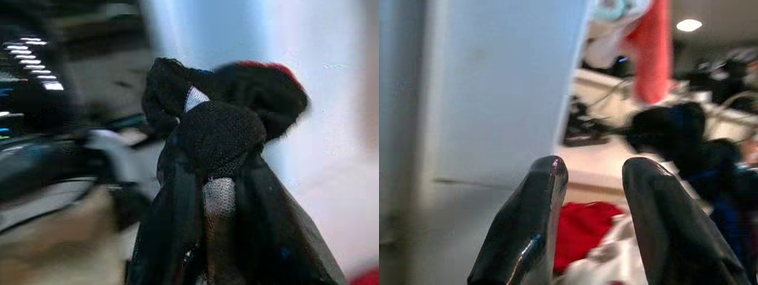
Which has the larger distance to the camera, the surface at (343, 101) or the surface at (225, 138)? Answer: The more distant is the surface at (343, 101).
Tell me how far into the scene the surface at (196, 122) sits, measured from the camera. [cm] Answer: 8.9 cm or so.
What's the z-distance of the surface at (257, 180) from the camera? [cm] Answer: Roughly 7.1 cm.
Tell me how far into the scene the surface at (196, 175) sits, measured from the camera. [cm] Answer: Roughly 7.4 cm.
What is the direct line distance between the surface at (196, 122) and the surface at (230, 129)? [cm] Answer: 1.2 cm or so.
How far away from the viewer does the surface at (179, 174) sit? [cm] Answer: The camera is 7.3 cm from the surface at (179, 174).
